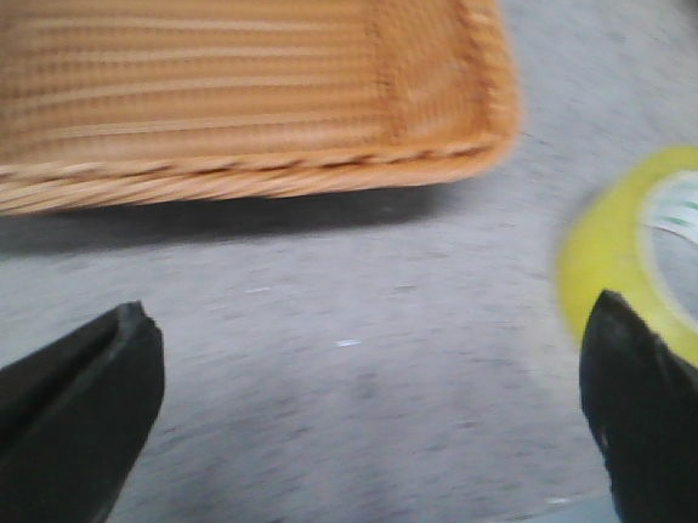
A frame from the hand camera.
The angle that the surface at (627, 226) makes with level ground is 5 degrees.
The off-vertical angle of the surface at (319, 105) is 89 degrees.
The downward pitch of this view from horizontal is 65 degrees.
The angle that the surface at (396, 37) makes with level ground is 59 degrees.
